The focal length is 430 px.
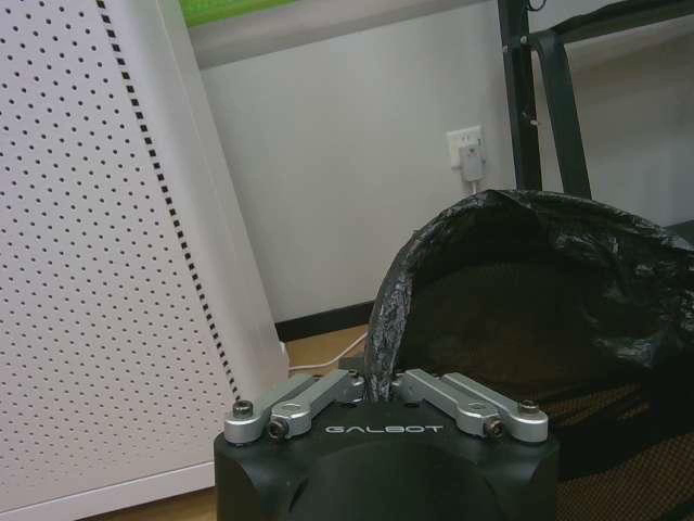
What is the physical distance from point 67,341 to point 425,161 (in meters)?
0.809

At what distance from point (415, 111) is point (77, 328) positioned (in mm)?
807

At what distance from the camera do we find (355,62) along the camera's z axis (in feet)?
3.117

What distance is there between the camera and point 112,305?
52.4cm

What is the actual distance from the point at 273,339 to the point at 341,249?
35.7cm

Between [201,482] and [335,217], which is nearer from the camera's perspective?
[201,482]

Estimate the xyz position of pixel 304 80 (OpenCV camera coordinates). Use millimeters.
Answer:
(-100, -419, 955)

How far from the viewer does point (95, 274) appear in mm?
511

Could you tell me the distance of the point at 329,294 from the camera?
1.114m

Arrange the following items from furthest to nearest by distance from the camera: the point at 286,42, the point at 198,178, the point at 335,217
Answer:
1. the point at 335,217
2. the point at 286,42
3. the point at 198,178

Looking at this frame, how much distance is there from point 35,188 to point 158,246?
0.480ft

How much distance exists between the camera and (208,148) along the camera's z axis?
0.646 metres

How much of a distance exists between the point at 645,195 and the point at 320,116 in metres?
0.852

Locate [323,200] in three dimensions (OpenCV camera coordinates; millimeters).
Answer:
(-61, -163, 1039)

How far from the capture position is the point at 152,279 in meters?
0.519

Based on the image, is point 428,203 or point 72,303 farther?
point 428,203

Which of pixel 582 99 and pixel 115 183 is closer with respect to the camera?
pixel 115 183

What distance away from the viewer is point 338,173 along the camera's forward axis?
1.021 metres

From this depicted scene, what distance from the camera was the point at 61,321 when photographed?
0.524 meters

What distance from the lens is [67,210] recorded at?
48.7 centimetres

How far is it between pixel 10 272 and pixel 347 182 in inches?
27.33

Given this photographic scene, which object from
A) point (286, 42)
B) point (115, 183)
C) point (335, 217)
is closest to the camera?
point (115, 183)

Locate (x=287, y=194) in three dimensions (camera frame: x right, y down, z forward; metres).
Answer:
(-0.147, -0.175, 1.030)
